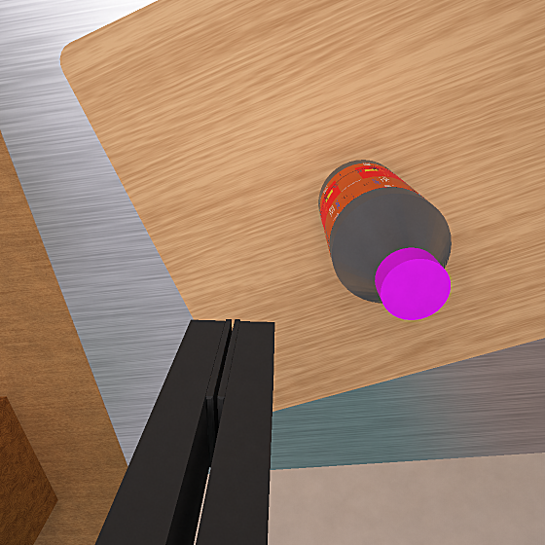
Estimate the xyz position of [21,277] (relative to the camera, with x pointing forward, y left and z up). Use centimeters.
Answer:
(125.5, 76.8, -1.6)

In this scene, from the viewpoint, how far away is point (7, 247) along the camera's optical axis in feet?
3.986

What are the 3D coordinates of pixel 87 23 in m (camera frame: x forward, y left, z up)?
(0.274, 0.124, 0.166)

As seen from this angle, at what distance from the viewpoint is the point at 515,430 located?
407 mm

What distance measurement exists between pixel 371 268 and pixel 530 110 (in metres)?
0.195

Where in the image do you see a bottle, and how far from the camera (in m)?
(385, 239), 0.194 m

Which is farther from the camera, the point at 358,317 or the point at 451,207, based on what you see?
the point at 358,317

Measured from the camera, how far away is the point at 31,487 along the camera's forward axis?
1.524 metres

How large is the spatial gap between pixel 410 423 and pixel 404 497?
30.6 cm

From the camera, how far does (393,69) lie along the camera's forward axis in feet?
0.914

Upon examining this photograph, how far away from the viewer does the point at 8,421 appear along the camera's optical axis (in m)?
1.444

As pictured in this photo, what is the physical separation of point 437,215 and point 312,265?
14.3cm

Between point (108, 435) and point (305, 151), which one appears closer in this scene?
point (305, 151)

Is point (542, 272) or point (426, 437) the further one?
point (426, 437)

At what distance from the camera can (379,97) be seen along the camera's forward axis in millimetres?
286

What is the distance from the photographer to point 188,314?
0.364 m

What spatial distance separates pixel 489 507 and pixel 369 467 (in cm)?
17.9

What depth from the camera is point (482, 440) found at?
16.30 inches
